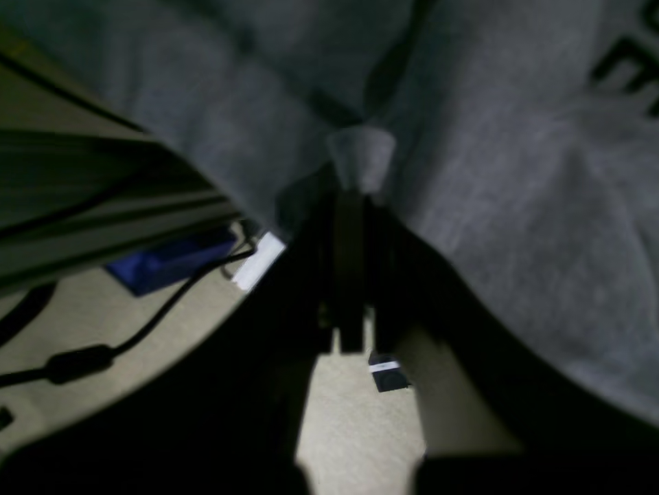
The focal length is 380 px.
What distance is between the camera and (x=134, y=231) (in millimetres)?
248

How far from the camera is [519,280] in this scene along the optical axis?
17.5 centimetres

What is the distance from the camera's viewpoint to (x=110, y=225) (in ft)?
0.737

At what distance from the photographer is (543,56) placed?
15.1 centimetres

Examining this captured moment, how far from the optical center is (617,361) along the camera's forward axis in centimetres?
17.3

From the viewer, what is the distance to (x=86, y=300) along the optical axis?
1171mm

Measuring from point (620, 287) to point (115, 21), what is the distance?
27.0cm

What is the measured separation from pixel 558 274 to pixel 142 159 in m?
0.244

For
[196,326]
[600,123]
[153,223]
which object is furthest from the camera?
[196,326]

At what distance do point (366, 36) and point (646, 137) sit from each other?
0.429ft

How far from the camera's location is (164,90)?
193mm

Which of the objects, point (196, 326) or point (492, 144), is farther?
point (196, 326)

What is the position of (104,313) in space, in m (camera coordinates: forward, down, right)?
(1.168, 0.195, -0.656)

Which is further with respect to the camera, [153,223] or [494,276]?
[153,223]

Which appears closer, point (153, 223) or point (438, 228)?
point (438, 228)

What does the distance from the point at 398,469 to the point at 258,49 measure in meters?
1.133

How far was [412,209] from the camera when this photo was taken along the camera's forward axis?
0.562ft

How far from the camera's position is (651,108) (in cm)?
14.9

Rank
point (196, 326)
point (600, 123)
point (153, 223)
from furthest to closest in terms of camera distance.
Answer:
point (196, 326), point (153, 223), point (600, 123)

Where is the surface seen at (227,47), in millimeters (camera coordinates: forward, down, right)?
(179, -93, -47)

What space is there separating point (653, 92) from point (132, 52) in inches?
9.37

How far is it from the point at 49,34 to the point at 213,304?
93.7 centimetres

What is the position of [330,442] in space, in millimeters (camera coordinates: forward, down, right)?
(1053, 544, 6)
